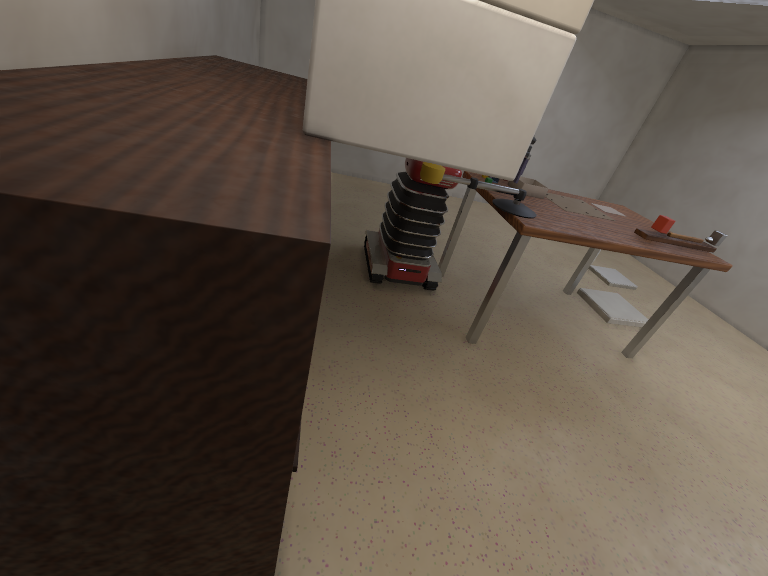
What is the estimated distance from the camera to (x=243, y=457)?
628 mm

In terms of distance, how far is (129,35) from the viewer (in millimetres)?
1233

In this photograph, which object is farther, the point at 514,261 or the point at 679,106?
the point at 679,106

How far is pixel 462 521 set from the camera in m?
1.228

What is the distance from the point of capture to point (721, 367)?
2.570 m

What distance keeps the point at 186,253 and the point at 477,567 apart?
131.0 centimetres

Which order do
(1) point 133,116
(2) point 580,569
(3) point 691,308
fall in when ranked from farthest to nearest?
(3) point 691,308 > (2) point 580,569 > (1) point 133,116

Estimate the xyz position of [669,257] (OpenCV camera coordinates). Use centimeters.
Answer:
(151.7, -16.2, 182.7)

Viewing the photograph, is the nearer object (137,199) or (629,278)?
(137,199)

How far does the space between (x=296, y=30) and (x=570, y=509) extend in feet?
14.288

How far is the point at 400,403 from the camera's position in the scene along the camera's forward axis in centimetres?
159.4

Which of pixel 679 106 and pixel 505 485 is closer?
pixel 505 485

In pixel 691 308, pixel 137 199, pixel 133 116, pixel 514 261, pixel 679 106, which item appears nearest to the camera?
pixel 137 199

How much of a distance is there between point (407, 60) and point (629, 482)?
1.886m

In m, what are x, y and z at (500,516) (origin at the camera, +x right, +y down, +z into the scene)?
(0.432, 0.846, 1.274)

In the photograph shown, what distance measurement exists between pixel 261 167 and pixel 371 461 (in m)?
1.169

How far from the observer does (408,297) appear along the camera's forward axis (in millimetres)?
2350

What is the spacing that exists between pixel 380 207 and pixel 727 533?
3.270 metres

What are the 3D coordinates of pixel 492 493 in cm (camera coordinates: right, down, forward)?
(42.3, 80.1, 134.0)

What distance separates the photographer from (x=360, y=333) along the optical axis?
6.330 feet

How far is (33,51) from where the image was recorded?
843 millimetres

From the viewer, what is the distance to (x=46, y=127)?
491 millimetres

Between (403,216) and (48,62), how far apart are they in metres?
1.620
